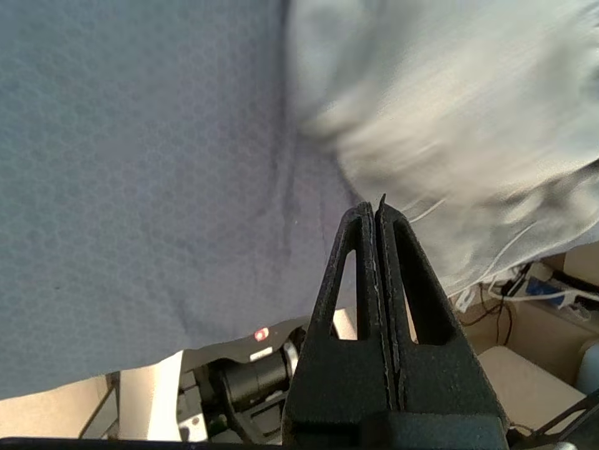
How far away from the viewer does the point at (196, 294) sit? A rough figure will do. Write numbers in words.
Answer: eleven inches
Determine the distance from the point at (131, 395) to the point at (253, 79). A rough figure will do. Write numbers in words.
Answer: twenty-two inches
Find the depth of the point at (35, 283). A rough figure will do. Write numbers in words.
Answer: nine inches
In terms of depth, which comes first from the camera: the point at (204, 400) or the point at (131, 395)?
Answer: the point at (131, 395)
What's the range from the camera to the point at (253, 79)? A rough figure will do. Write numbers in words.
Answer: ten inches
